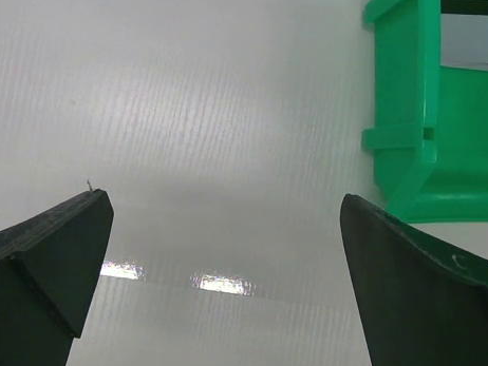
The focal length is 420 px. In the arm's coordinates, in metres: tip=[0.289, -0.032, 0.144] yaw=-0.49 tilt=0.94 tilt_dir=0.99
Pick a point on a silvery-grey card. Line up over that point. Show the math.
Silvery-grey card: pixel (472, 32)
Going straight down, the gripper lands at: (208, 186)
Gap right in the picture ≈ 0.193 m
Gap up in the picture ≈ 0.113 m
Picture right, in the arm's axes = (cos(yaw), sin(yaw)) = (cos(-0.49), sin(-0.49)) = (0.882, -0.471)
Picture up, in the arm's axes = (-sin(yaw), cos(yaw)) = (0.471, 0.882)
Move = gap right × picture right + gap up × picture up = 0.193 × (0.882, -0.471) + 0.113 × (0.471, 0.882) = (0.223, 0.009) m
Target = tip + move = (0.289, -0.032) + (0.223, 0.009) = (0.512, -0.023) m
Length of the move = √(0.223² + 0.009²) = 0.223 m
Lined up already (within 0.02 m)? 0.223 ≥ 0.02, so no
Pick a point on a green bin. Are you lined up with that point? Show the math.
Green bin: pixel (399, 55)
Going straight down, the gripper lands at: (208, 186)
Gap right in the picture ≈ 0.115 m
Gap up in the picture ≈ 0.082 m
Picture right, in the arm's axes = (cos(yaw), sin(yaw)) = (cos(-0.49), sin(-0.49)) = (0.882, -0.471)
Picture up, in the arm's axes = (-sin(yaw), cos(yaw)) = (0.471, 0.882)
Move = gap right × picture right + gap up × picture up = 0.115 × (0.882, -0.471) + 0.082 × (0.471, 0.882) = (0.140, 0.018) m
Target = tip + move = (0.289, -0.032) + (0.140, 0.018) = (0.429, -0.014) m
Length of the move = √(0.140² + 0.018²) = 0.141 m
Lined up (within 0.02 m)? 0.141 ≥ 0.02, so no
